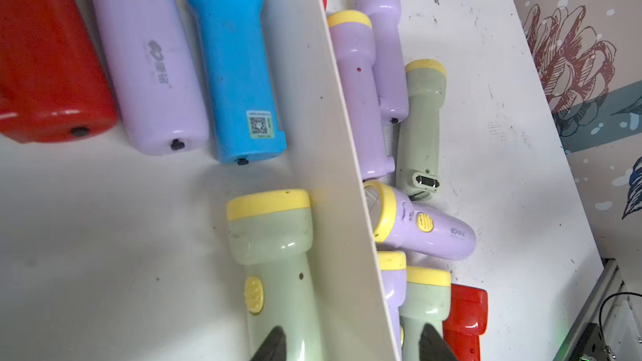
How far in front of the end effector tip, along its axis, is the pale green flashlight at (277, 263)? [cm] 4.5
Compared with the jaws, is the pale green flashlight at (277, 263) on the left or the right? left
